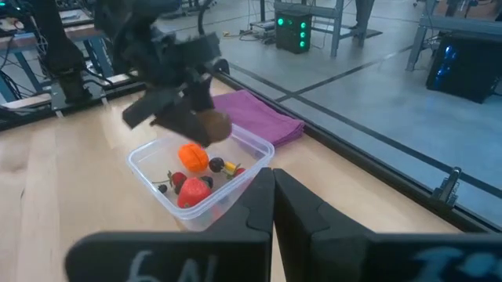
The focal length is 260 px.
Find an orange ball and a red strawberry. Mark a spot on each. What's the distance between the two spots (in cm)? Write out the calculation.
Orange ball: pixel (194, 156), depth ≈ 40.8 cm
Red strawberry: pixel (195, 193), depth ≈ 34.5 cm
Gap across the image ≈ 4.8 cm
Depth gap = 40.8 − 34.5 = 6.3 cm
Distance = √(gap across the image² + depth gap²) = √(4.8² + 6.3²) = 7.9 cm
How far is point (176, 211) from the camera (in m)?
0.29
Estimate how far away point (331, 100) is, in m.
2.38
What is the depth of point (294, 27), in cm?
328.8
